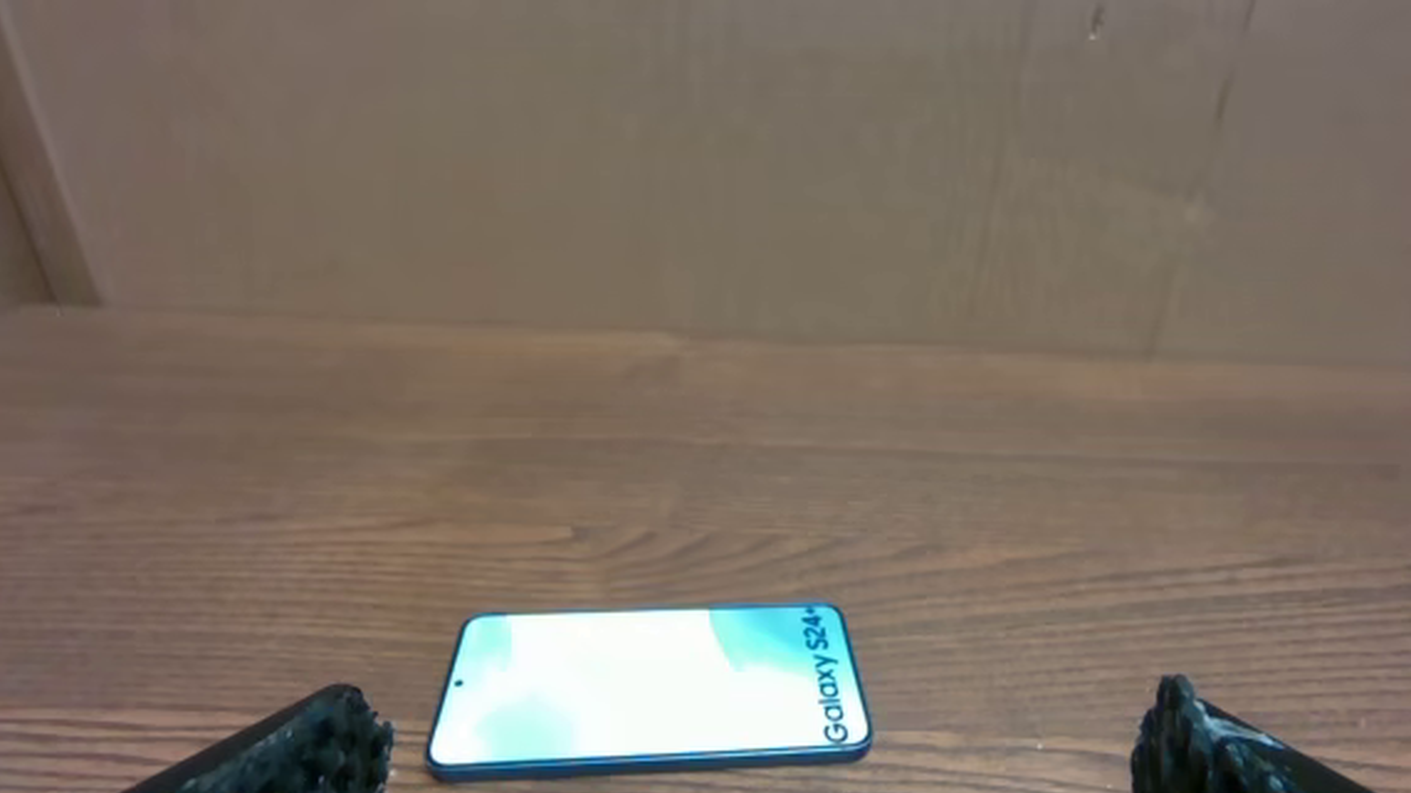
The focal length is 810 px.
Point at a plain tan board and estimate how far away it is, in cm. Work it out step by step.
Pixel: (871, 169)
Edges: (60, 176), (1197, 176)
Size in pixels = 1197 - 60 = 1137 px
Actual size ~ 80.2 cm
Depth = focal length * actual size / size in pixels = 810 * 80.2 / 1137 = 57.1 cm
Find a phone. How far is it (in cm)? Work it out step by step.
Pixel: (661, 688)
Edges: (441, 698), (858, 683)
Size in pixels = sqrt((858 - 441)**2 + (698 - 683)**2) = 417 px
Actual size ~ 15.6 cm
Depth = focal length * actual size / size in pixels = 810 * 15.6 / 417 = 30.3 cm
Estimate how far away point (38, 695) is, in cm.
29.8
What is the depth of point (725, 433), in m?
0.489
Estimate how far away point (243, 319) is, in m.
0.606
